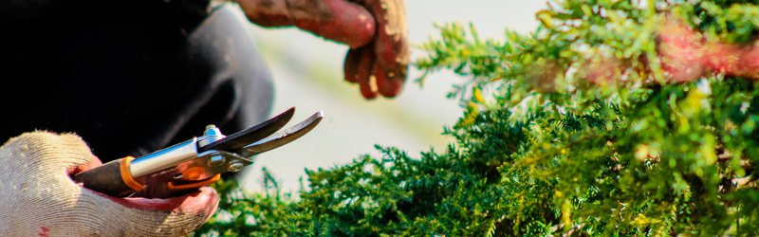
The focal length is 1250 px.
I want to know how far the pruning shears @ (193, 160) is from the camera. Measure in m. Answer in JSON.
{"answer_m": 0.787}
